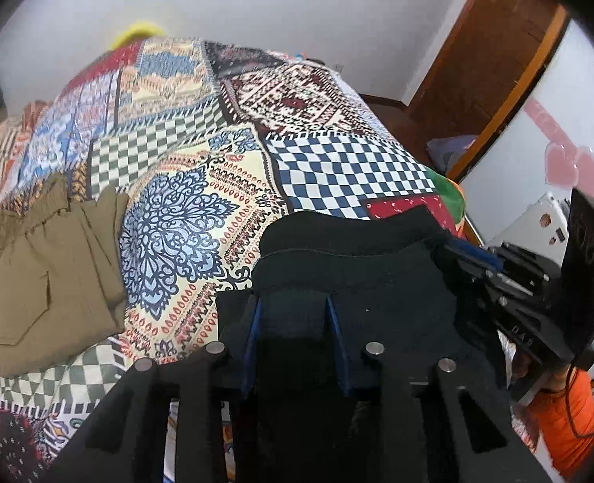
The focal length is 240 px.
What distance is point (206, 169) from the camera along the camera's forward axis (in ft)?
0.680

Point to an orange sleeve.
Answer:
(585, 408)

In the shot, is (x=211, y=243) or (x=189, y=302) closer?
(x=189, y=302)

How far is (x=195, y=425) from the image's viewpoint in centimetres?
4.2

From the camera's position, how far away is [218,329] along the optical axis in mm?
151

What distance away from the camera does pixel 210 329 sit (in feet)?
0.500

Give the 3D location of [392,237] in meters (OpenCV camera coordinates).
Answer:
(0.071, -0.003, 0.172)

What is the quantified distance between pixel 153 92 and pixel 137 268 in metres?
0.323

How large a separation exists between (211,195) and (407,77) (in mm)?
2303

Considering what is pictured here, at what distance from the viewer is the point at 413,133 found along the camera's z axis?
171.2cm

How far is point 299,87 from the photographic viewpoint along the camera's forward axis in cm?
35.1

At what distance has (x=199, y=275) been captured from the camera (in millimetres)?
163

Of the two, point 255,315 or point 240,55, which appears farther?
point 240,55

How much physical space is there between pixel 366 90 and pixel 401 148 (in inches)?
69.72

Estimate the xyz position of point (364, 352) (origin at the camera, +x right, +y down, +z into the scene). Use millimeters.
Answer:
(22, 35, 70)

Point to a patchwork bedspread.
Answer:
[223,152]

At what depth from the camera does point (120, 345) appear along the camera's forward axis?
0.130 metres

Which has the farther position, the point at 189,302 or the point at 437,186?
the point at 437,186

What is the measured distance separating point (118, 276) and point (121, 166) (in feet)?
0.626
